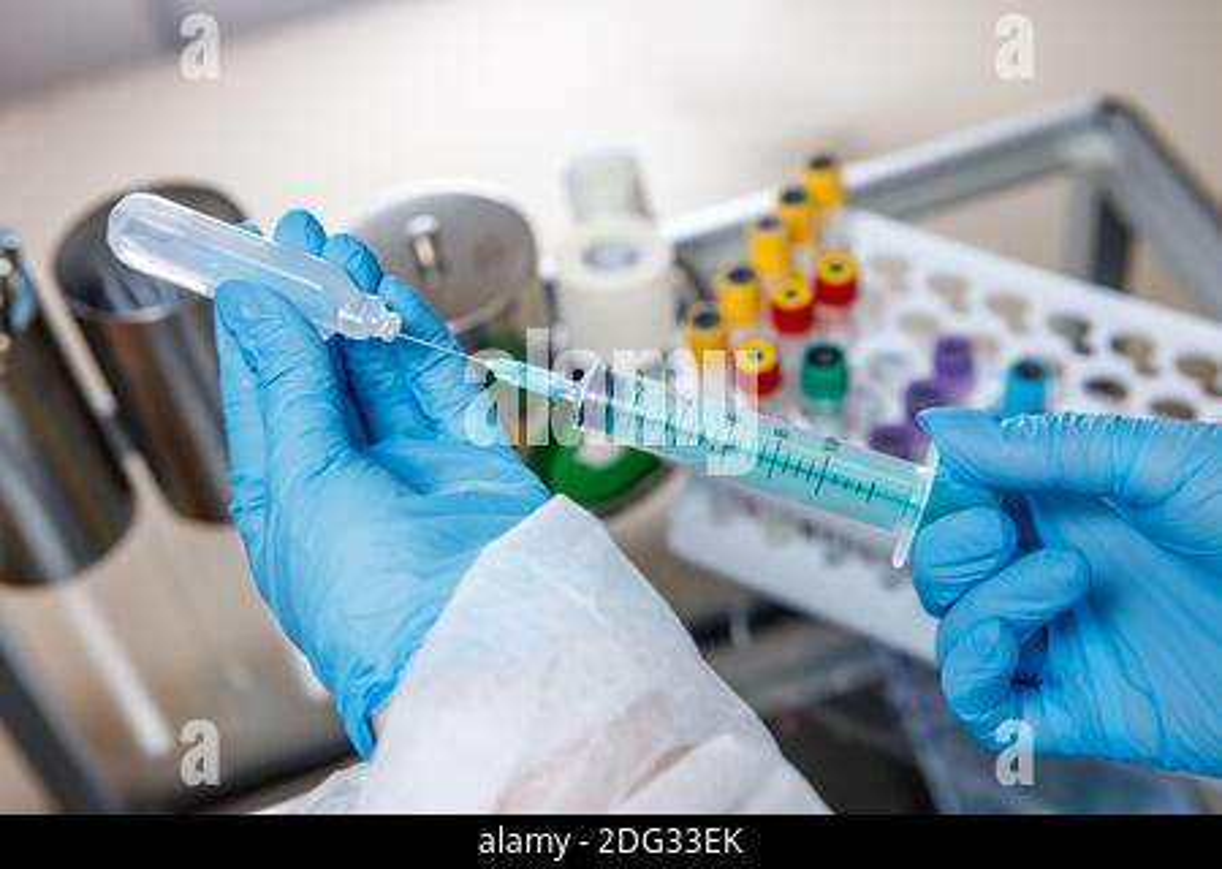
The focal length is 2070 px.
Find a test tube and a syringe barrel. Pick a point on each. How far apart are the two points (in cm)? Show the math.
Test tube: pixel (824, 386), depth: about 80.9 cm
Syringe barrel: pixel (769, 454), depth: about 70.3 cm
Difference in the image plane: about 3.9 cm
Depth difference = 80.9 - 70.3 = 10.6 cm
Total distance = sqrt(difference in the image plane^2 + depth difference^2) = sqrt(3.9^2 + 10.6^2) = 11.3 cm
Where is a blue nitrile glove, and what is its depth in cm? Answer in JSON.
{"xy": [359, 473], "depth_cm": 65.2}
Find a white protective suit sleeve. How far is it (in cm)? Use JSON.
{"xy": [566, 699], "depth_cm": 58.5}
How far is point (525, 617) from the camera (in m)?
0.599
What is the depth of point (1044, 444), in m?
0.676
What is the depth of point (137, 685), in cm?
97.1
